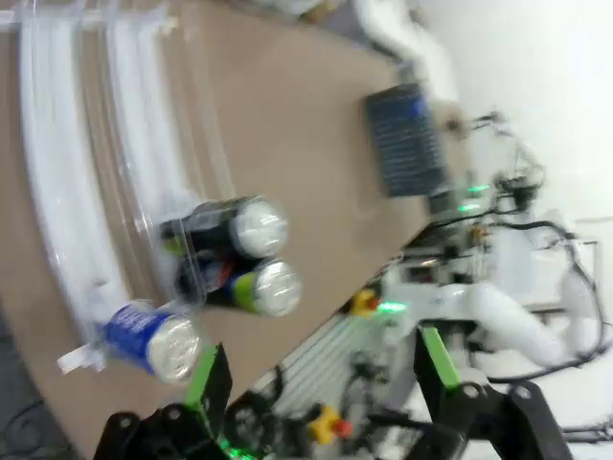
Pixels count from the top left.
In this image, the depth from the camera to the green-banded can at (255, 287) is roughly 298 mm.
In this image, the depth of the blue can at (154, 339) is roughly 216 mm.
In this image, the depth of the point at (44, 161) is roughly 256 mm.
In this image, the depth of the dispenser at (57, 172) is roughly 268 mm.
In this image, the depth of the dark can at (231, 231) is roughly 288 mm.
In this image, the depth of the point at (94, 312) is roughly 293 mm.
